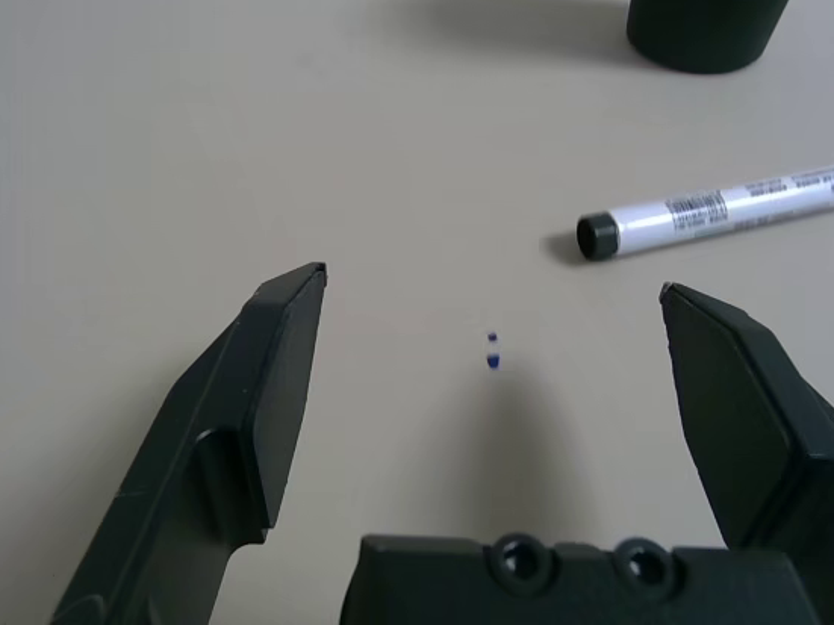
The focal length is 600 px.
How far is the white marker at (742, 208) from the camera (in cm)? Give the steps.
Real size ≈ 1.4 cm
Edges: (738, 187), (747, 227)
Apparent size = √((747 - 738)² + (227 - 187)²) = 41 px
Depth = focal length × real size / apparent size = 600 × 1.4 / 41 = 20.5 cm
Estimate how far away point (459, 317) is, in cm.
19.1
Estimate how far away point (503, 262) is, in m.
0.203
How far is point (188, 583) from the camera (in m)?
0.073
